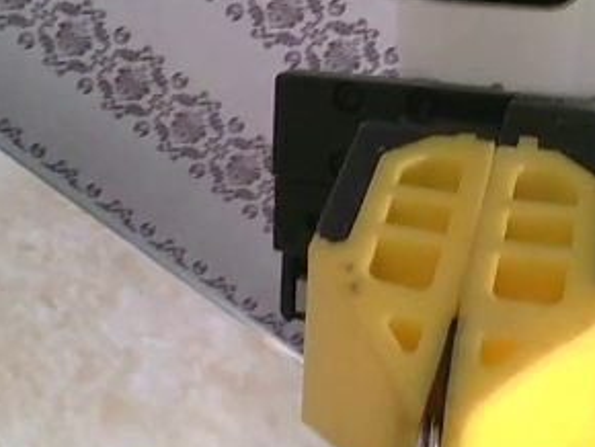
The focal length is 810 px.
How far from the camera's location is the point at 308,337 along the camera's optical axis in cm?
13.0

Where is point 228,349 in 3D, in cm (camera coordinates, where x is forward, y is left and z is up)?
(63.5, 5.4, -9.9)

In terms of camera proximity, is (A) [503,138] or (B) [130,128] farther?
(B) [130,128]

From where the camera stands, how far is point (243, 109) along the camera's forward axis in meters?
0.685

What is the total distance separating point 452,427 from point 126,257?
0.548 meters

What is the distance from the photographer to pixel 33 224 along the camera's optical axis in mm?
584

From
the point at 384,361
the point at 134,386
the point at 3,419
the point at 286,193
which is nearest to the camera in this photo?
the point at 384,361

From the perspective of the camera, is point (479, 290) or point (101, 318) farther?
point (101, 318)

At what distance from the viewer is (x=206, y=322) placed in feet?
2.096

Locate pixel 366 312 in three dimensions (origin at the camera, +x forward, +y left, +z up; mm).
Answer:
(117, -10, -13)

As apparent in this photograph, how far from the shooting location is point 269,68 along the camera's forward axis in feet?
2.186

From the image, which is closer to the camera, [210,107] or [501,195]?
[501,195]

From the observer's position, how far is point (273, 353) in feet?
2.211

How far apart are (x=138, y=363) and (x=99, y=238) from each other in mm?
118

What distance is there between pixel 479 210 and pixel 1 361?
1.336 ft

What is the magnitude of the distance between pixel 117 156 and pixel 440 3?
1.917 feet

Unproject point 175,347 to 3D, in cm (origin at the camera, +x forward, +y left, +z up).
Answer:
(59.2, 8.9, -9.0)

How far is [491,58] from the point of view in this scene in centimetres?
17.0

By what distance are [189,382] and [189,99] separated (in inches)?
9.58

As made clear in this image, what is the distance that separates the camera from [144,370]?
1.819 feet

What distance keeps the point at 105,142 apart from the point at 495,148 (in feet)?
1.972

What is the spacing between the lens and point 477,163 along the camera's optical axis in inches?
5.60

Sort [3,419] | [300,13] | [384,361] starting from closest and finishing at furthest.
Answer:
[384,361] → [3,419] → [300,13]
